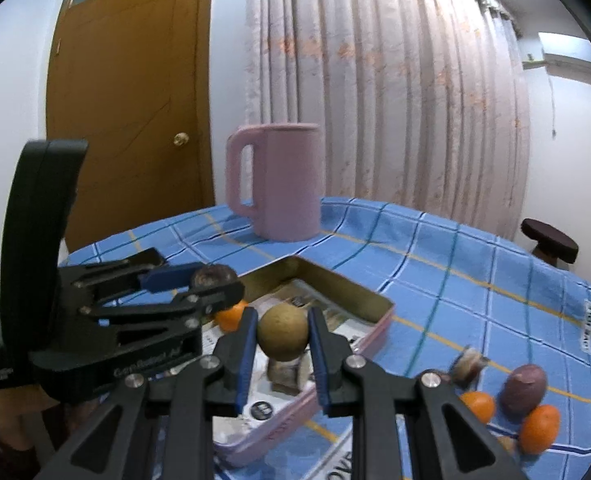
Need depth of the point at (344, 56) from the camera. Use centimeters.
About 89.2 cm from the camera.
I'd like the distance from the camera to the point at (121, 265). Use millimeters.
I'd estimate 154 mm.
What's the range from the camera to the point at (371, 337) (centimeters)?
Roughly 18.9 cm from the viewpoint.
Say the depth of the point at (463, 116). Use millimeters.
Close to 1169 mm.
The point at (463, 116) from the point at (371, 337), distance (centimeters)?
Straight line: 165.1 cm.
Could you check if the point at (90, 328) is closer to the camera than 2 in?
No
